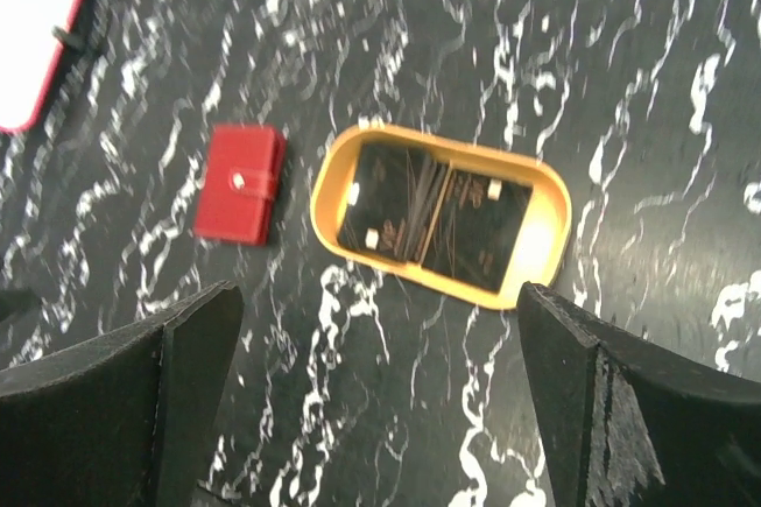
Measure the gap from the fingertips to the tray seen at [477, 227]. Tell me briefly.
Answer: 241 mm away.
